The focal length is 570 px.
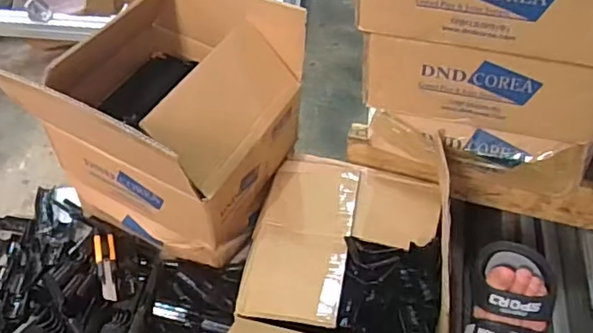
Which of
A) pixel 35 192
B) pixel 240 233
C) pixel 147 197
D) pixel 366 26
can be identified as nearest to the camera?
pixel 366 26

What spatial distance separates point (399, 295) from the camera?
0.808 meters

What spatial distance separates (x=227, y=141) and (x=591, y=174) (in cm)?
54.8

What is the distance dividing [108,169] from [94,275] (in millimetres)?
175

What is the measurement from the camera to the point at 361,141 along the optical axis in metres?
0.953

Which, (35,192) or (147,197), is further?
(35,192)

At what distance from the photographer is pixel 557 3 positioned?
2.054ft

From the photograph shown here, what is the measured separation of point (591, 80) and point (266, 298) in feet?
1.622

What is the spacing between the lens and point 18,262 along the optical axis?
0.942 m

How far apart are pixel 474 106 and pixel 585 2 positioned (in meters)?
0.203

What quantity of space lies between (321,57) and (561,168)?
68.8 cm

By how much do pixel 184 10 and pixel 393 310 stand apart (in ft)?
1.826

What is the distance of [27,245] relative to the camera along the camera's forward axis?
38.27 inches

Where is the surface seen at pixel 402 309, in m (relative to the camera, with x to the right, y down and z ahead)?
(0.145, 0.197, 0.793)

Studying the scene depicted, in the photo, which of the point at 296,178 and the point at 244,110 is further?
the point at 296,178

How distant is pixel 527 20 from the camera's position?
65.3 centimetres

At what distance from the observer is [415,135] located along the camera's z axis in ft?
2.847

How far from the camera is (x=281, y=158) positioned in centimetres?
95.3

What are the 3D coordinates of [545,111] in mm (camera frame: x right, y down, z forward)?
(318, -71, 732)

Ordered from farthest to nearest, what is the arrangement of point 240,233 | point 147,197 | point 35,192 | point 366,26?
point 35,192 → point 240,233 → point 147,197 → point 366,26

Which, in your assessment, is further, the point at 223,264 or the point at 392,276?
the point at 223,264

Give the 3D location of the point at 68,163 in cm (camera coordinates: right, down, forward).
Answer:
(-35.7, -0.5, 87.8)

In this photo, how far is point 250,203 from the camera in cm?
91.3
